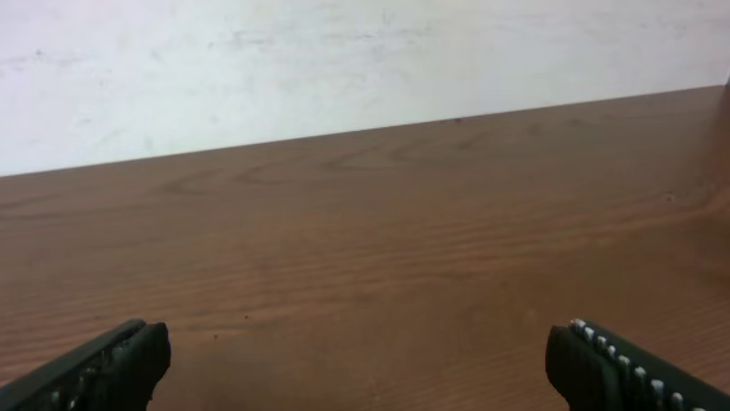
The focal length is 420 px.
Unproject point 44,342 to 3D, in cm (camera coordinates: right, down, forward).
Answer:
(-23.4, 9.9, 30.0)

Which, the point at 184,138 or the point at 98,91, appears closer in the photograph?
the point at 98,91

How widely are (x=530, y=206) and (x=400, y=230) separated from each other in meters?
0.156

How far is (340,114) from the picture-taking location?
624mm

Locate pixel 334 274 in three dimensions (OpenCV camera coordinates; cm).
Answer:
(-2.7, 6.0, 36.6)

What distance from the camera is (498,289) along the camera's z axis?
35.2cm

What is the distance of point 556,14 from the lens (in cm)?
65.7

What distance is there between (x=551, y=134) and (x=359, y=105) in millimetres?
299

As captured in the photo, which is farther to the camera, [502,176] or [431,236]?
[502,176]

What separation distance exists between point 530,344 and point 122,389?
11.23 inches

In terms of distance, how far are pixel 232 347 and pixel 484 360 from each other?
0.583 ft

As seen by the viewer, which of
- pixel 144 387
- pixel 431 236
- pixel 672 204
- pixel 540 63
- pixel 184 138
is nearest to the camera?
pixel 144 387

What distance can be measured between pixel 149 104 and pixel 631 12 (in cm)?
78.1

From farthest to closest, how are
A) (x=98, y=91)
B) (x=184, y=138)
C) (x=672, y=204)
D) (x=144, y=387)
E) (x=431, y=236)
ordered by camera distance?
1. (x=184, y=138)
2. (x=98, y=91)
3. (x=672, y=204)
4. (x=431, y=236)
5. (x=144, y=387)

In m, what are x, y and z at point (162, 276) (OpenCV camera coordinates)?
(-0.176, 0.062, 0.361)

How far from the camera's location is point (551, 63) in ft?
2.298

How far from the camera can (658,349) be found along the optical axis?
0.302 meters

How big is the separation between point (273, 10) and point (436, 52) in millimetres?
245

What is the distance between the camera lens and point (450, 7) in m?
0.594

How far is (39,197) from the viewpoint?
470mm

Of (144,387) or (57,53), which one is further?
(57,53)

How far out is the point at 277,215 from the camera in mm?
443

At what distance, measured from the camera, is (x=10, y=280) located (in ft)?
1.163
